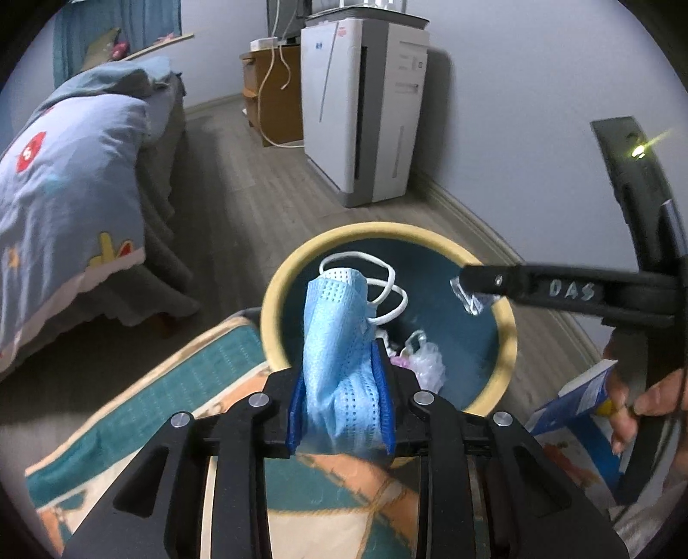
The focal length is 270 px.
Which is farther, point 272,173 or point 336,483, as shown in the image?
point 272,173

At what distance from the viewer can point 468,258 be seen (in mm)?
297

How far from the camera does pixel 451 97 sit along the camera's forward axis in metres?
0.560

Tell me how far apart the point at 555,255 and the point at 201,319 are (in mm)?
837

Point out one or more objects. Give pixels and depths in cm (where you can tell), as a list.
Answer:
- white air purifier (366,107): 55.9 cm
- blue box (572,404)
- round bin (275,296): 25.2 cm
- blue patterned duvet (64,206)
- light blue face mask (336,339): 10.0 cm
- wooden cabinet (270,94): 91.6 cm

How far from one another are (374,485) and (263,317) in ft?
0.588

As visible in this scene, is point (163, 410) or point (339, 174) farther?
point (339, 174)

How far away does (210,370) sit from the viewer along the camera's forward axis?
228mm

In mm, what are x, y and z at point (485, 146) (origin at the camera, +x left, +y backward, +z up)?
(-367, -550, 357)

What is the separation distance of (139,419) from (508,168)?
2.686ft

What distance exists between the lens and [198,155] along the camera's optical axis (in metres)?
1.117

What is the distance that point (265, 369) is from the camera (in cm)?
23.3

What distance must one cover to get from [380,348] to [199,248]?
718 millimetres

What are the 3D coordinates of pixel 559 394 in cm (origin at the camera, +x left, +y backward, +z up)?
(-49.1, -41.6, -25.1)

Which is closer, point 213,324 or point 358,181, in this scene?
point 213,324

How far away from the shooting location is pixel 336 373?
9.4cm

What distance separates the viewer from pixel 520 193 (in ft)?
1.694

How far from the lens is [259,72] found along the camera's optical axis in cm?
83.2
